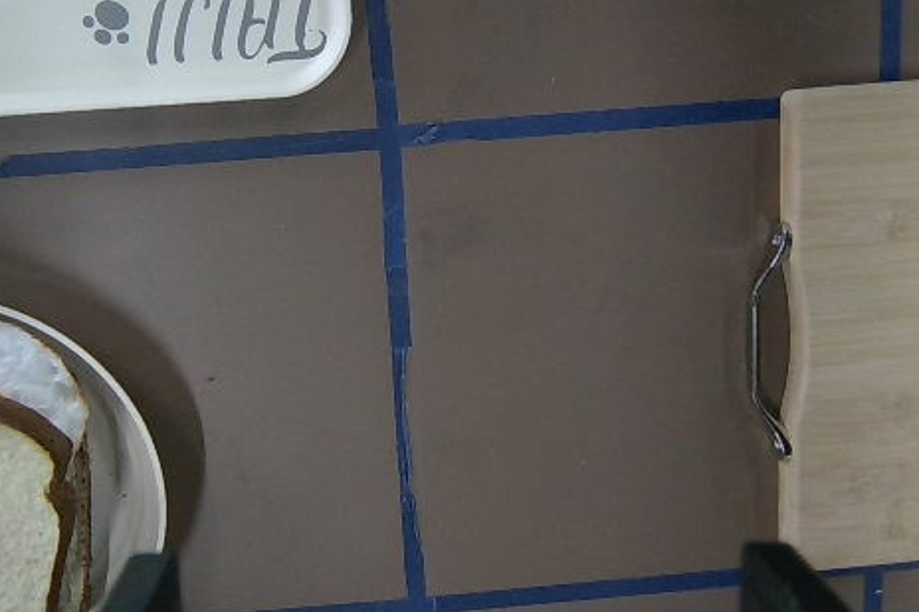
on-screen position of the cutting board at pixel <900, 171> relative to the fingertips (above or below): Above.
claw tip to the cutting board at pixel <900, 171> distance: 0.36 m.
